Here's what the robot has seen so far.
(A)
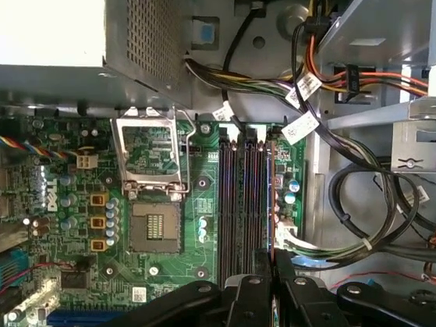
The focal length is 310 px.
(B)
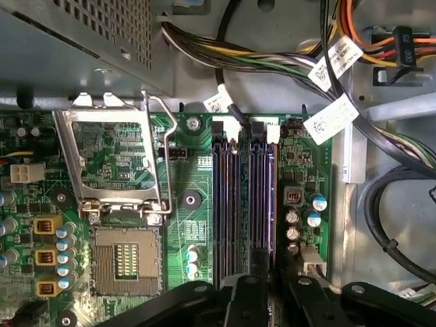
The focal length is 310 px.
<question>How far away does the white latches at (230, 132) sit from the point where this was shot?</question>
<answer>Approximately 15.8 centimetres.</answer>
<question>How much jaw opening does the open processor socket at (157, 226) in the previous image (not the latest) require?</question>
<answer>Roughly 4.0 centimetres.</answer>
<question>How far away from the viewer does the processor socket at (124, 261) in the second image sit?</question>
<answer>The depth is 18.0 centimetres.</answer>
